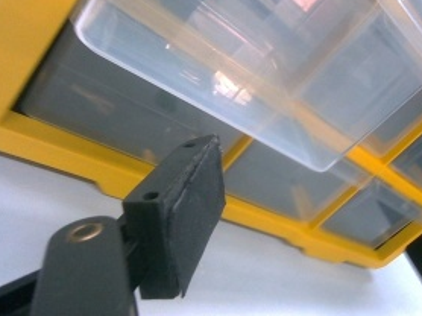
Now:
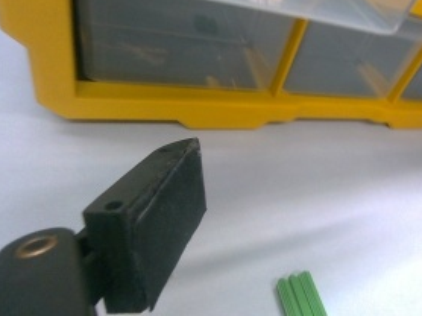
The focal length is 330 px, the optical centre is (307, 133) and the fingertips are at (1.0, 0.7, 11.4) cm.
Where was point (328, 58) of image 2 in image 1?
[266, 170]
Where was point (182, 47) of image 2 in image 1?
[134, 113]
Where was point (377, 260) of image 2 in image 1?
out of view
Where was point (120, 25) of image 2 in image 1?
[85, 76]
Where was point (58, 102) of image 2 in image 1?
out of view
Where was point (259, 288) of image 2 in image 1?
out of view
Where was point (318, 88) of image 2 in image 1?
[247, 194]
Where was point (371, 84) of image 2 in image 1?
[298, 206]
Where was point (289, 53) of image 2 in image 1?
[231, 155]
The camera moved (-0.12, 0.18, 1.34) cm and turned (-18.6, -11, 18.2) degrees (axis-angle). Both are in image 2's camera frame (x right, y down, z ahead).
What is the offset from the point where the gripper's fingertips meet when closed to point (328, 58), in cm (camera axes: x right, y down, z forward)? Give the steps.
In image 1: (266, 170)
Lens distortion: small
With the camera's turn undone = (266, 170) rotated by (18.6, 11, -18.2) degrees = (325, 64)
Disparity in y = 64 − 58 = 6 px, too small to triangulate
Depth by eye ≈ 24.8 cm
Right of the camera = (x − centre x) × depth ÷ focal length = (328 − 307) × 24.8 ÷ 330 = 1.6 cm
Down from the camera = (y − centre y) × depth ÷ focal length = (58 − 133) × 24.8 ÷ 330 = -5.6 cm
Offset = (right, down, depth) − fingertips = (1.6, -5.6, 24.8) − (1.0, 0.7, 11.4) = (0.6, -6.3, 13.4) cm
Between the fingers? no
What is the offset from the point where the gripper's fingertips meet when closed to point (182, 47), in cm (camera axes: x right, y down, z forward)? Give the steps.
In image 1: (134, 113)
Lens distortion: small
With the camera's turn undone = (134, 113) rotated by (18.6, 11, -18.2) degrees = (187, 53)
Disparity in y = 53 − 47 = 6 px, too small to triangulate
Depth by eye ≈ 19.8 cm
Right of the camera = (x − centre x) × depth ÷ focal length = (182 − 307) × 19.8 ÷ 330 = -7.5 cm
Down from the camera = (y − centre y) × depth ÷ focal length = (47 − 133) × 19.8 ÷ 330 = -5.2 cm
Offset = (right, down, depth) − fingertips = (-7.5, -5.2, 19.8) − (1.0, 0.7, 11.4) = (-8.5, -5.9, 8.4) cm
Between the fingers? no
